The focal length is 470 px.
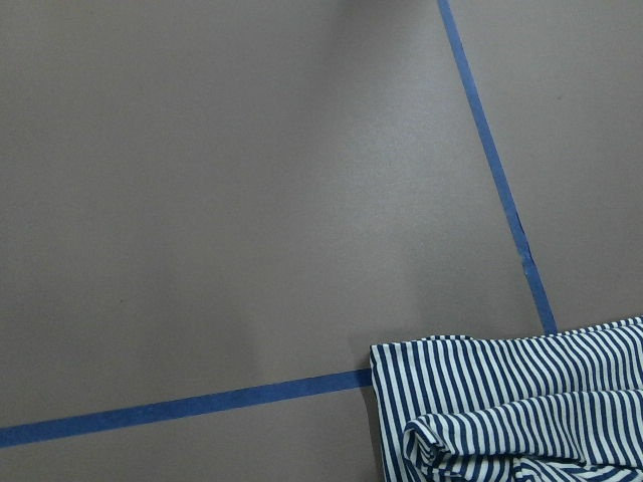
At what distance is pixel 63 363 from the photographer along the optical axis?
0.26 metres

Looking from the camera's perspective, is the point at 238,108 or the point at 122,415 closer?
the point at 122,415

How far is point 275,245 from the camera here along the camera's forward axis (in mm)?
299

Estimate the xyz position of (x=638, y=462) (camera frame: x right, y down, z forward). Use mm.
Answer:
(185, 128, 271)

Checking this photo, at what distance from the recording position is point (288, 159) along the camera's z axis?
32.0 cm

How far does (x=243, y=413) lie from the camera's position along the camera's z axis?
10.37 inches

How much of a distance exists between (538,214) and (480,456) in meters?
0.17

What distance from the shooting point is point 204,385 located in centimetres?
26.6

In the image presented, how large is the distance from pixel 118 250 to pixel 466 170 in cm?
24.1

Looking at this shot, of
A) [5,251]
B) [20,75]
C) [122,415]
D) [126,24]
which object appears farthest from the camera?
[126,24]

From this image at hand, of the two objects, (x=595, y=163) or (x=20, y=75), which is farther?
(x=595, y=163)

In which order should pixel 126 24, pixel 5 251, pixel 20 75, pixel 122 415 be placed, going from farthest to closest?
pixel 126 24 > pixel 20 75 > pixel 5 251 > pixel 122 415

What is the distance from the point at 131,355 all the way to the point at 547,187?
303 millimetres

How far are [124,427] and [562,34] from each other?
43.8cm

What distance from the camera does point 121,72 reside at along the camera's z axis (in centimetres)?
32.8

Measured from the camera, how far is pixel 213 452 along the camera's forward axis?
25.5cm

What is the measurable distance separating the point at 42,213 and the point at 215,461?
0.597ft

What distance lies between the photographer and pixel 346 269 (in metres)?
0.30

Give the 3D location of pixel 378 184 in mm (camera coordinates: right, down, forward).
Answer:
(39, -41, 322)

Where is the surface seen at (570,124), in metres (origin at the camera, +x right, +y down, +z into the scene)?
(0.193, -0.093, 0.364)

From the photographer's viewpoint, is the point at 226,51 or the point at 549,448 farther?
the point at 226,51

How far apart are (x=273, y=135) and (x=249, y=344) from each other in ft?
0.47

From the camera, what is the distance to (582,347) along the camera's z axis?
0.29m
